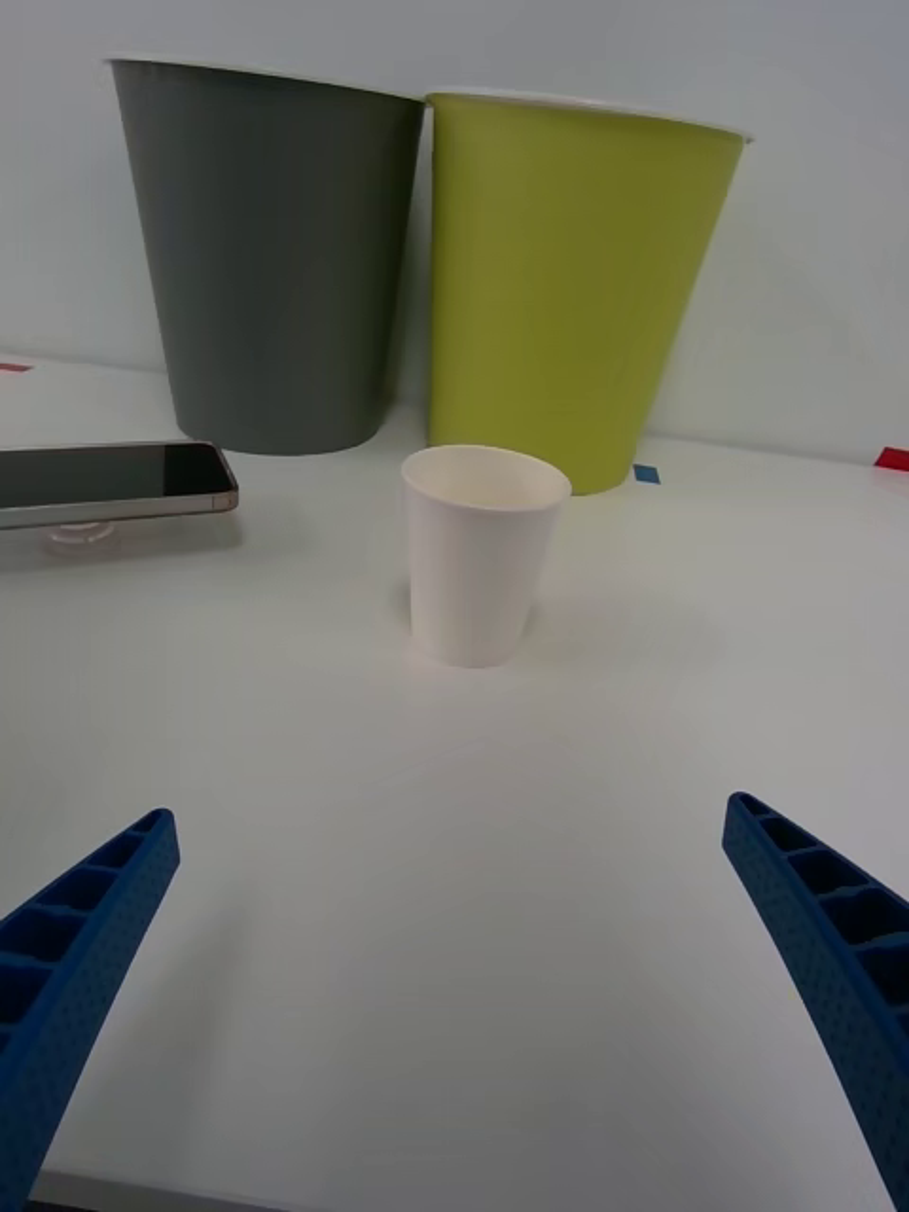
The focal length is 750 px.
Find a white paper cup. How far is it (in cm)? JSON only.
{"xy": [483, 553], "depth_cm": 29.5}
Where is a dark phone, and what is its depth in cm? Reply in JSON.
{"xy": [114, 478], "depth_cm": 38.0}
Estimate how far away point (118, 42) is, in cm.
55.1
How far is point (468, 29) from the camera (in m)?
0.515
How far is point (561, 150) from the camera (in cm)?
39.7
